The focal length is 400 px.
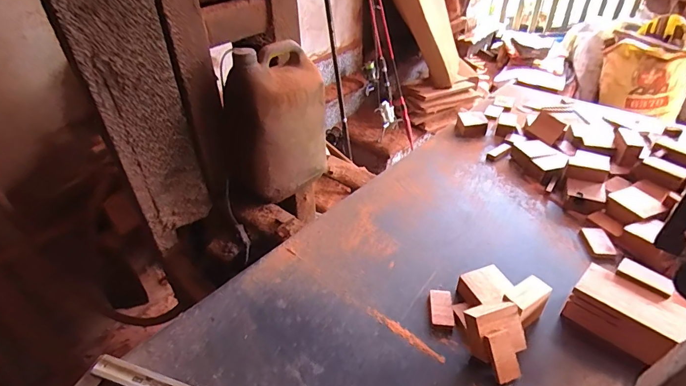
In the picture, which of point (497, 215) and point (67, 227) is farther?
point (67, 227)

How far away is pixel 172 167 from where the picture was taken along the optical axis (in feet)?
2.276

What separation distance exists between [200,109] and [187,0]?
172mm

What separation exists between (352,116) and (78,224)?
1.240 metres

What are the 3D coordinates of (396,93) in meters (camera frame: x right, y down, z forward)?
(0.239, -0.446, 1.813)

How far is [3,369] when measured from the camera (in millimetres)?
1068

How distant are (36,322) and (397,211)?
1.078 meters

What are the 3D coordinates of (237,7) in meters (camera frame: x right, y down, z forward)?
(-0.188, -0.330, 0.709)

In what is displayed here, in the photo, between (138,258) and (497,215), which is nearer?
(497,215)

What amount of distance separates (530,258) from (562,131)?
0.364 meters

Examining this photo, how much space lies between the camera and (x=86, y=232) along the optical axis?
3.401ft

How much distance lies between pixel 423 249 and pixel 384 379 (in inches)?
8.78

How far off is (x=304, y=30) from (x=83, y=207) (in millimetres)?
1088

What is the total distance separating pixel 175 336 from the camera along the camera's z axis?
0.496 meters

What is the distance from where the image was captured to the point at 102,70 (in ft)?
1.841

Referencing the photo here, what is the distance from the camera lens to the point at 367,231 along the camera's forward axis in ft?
2.151

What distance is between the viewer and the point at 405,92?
1.882 meters

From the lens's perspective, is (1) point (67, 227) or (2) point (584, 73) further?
(2) point (584, 73)

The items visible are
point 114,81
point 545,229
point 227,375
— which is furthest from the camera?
point 545,229

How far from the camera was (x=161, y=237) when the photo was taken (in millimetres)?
736

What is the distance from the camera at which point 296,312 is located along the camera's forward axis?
0.532 metres

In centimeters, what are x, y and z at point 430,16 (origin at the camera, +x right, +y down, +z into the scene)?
(38.9, -78.4, 180.4)

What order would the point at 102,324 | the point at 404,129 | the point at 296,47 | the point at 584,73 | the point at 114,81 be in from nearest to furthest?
the point at 114,81 < the point at 296,47 < the point at 102,324 < the point at 404,129 < the point at 584,73
